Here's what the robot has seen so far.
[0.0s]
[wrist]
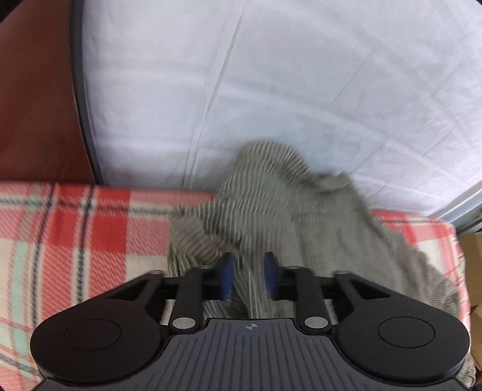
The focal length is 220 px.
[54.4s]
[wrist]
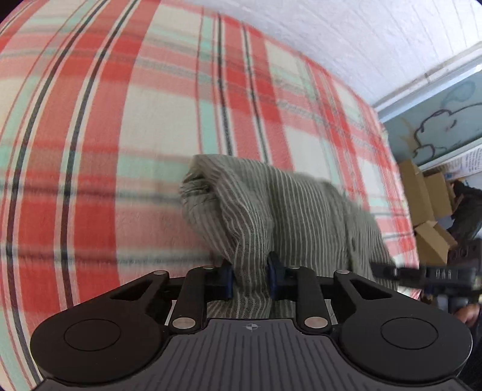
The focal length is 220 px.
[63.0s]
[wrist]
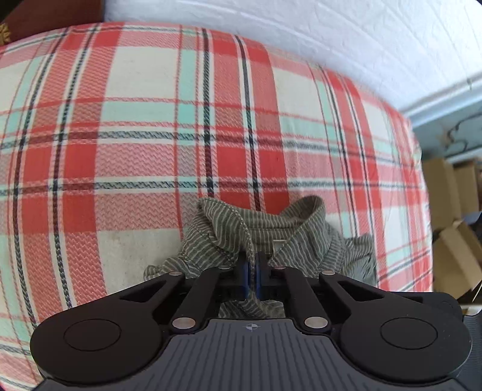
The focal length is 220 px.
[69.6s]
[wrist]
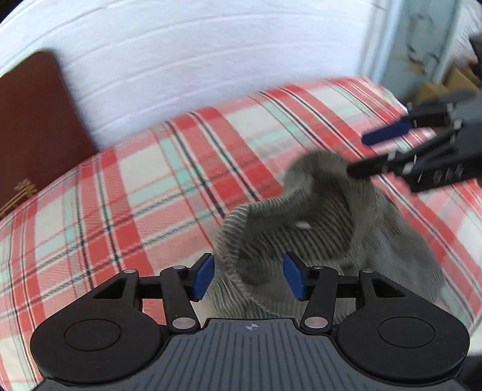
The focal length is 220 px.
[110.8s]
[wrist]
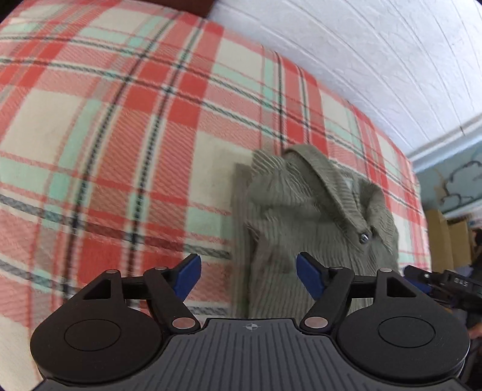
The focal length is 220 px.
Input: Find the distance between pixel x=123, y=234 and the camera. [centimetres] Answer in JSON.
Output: {"estimate_cm": 15.3}
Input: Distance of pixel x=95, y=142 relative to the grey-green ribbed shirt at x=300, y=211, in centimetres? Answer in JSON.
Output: {"estimate_cm": 19.3}
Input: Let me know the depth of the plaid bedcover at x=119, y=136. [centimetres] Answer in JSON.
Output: {"estimate_cm": 17.3}
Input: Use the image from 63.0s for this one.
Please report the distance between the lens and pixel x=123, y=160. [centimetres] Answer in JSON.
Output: {"estimate_cm": 17.4}
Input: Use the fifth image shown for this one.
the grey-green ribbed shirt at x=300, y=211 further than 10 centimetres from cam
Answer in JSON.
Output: {"estimate": true}
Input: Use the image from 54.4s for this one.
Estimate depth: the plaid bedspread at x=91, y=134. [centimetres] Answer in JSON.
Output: {"estimate_cm": 14.2}
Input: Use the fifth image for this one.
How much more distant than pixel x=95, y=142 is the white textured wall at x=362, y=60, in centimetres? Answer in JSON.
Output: {"estimate_cm": 22.9}
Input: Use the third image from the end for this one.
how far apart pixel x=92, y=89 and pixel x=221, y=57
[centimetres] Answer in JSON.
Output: {"estimate_cm": 15.3}
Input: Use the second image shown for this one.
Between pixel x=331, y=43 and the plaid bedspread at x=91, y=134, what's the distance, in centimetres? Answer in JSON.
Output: {"estimate_cm": 55.0}
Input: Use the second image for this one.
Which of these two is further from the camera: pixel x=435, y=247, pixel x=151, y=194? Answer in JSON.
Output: {"estimate": "pixel x=435, y=247"}
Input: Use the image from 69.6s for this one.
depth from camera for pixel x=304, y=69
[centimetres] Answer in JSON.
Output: {"estimate_cm": 49.5}
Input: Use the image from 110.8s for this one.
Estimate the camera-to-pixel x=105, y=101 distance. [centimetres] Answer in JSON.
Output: {"estimate_cm": 17.3}
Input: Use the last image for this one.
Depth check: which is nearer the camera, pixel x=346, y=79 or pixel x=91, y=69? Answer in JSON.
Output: {"estimate": "pixel x=91, y=69"}
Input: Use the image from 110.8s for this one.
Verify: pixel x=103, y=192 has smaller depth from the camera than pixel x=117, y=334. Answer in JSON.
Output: {"estimate": false}
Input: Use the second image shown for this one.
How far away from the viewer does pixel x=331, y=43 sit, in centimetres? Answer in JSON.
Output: {"estimate_cm": 42.7}
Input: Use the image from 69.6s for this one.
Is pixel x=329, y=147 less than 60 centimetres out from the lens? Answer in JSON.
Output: {"estimate": true}
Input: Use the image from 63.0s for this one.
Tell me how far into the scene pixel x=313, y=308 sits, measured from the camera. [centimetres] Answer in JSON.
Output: {"estimate_cm": 6.6}
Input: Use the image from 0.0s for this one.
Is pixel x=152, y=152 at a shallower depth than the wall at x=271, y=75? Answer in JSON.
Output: {"estimate": false}
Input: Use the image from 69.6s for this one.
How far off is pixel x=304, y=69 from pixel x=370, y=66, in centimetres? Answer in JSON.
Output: {"estimate_cm": 29.9}
